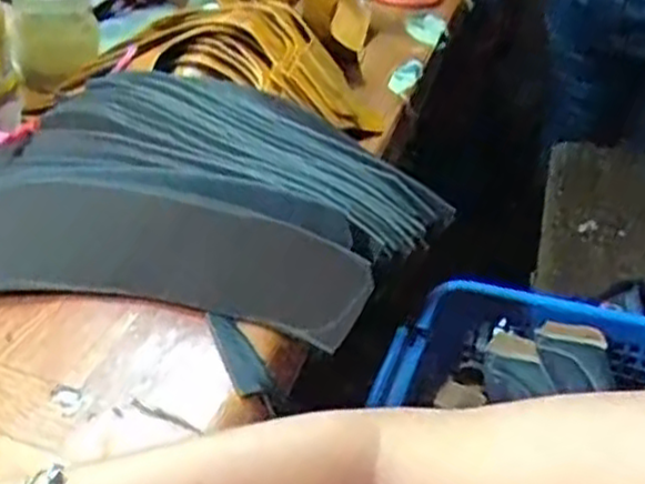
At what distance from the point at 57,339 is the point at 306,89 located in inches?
13.77

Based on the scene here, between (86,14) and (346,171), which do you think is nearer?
(346,171)

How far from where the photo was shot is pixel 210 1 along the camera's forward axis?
109.9 cm

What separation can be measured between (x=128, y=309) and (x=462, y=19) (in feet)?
2.849

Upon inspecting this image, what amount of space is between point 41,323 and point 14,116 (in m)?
0.286

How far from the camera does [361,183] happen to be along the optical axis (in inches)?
24.98

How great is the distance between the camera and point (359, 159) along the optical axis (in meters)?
0.664

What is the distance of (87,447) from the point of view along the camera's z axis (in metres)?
0.502

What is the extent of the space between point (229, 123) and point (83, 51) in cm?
35.3

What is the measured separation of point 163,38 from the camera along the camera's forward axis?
0.846m

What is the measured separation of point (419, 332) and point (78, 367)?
0.320m

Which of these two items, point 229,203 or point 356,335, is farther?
point 356,335

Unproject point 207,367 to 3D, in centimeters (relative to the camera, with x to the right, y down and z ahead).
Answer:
(-8.0, 8.8, 56.5)

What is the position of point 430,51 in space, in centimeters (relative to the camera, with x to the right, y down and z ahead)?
(13.8, -24.5, 104.5)

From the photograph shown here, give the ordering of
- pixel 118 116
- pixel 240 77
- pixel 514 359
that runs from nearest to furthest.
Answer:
pixel 118 116, pixel 514 359, pixel 240 77

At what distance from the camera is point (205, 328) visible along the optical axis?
59.8 centimetres

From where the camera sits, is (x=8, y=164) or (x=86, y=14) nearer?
(x=8, y=164)

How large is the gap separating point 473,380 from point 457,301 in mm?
77

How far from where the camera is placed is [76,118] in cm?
65.9

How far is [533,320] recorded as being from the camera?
0.793m

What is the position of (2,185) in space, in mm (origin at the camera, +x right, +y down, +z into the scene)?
(-245, -43, 621)

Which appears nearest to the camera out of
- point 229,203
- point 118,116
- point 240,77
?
point 229,203

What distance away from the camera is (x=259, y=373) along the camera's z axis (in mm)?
562
